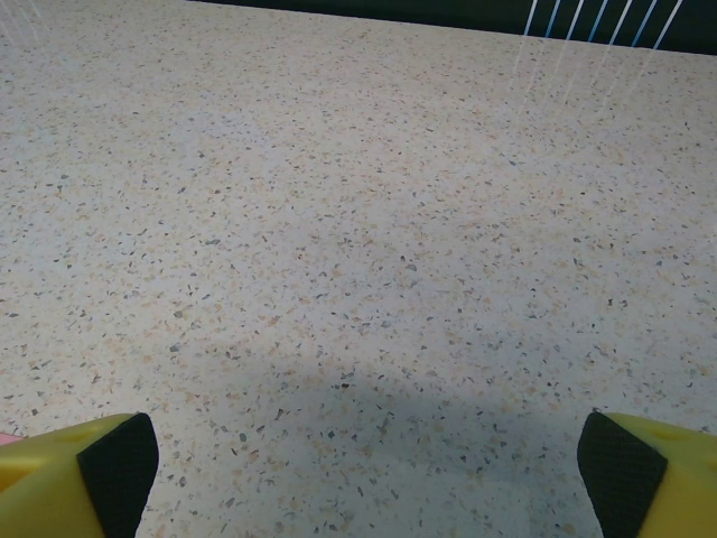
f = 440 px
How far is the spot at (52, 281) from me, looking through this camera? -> about 207 millimeters
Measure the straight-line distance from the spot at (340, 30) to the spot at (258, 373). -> about 321 millimeters
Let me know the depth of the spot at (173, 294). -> about 204 millimeters
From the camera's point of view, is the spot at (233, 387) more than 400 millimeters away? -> no
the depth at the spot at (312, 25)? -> about 383 millimeters
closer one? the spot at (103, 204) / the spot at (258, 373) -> the spot at (258, 373)
